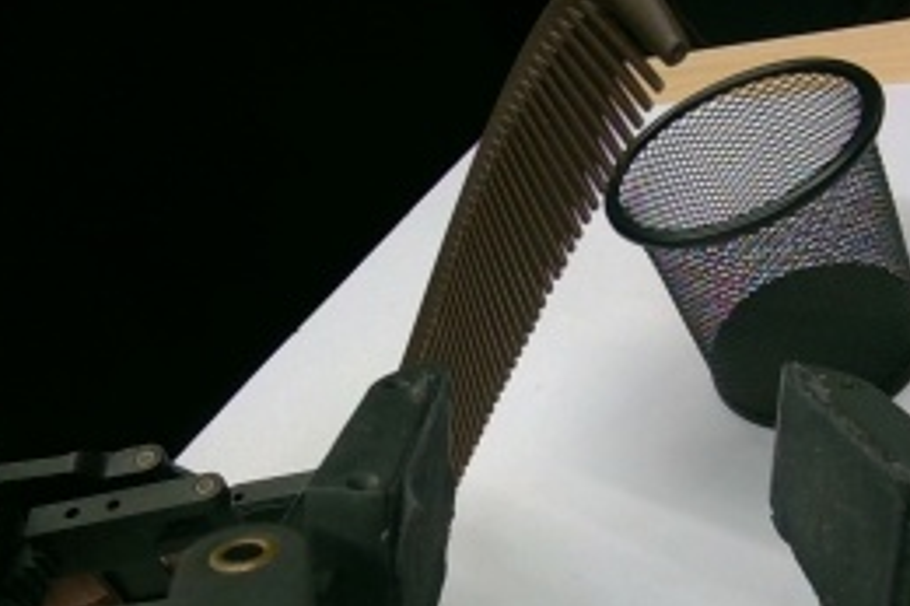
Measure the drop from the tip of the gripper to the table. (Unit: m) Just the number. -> 0.148
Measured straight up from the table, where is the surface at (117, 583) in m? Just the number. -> 0.115
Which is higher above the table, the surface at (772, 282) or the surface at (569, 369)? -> surface at (772, 282)
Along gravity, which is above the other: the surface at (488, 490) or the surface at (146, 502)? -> surface at (146, 502)
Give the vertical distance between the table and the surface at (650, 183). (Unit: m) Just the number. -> 0.086
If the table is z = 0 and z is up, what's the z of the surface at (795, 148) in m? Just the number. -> 0.071
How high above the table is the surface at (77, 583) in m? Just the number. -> 0.124
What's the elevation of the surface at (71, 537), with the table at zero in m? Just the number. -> 0.138
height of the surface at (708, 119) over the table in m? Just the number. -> 0.088
